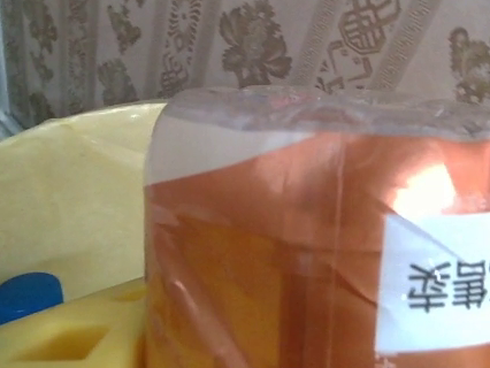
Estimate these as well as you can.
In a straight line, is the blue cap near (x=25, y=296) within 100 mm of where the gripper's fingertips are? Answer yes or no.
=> no
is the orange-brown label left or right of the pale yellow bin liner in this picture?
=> right
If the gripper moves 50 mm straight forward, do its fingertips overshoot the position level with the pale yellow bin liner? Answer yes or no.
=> no
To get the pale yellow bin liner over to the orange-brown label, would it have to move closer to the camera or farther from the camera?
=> closer
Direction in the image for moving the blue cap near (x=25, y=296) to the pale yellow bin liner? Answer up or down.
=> up
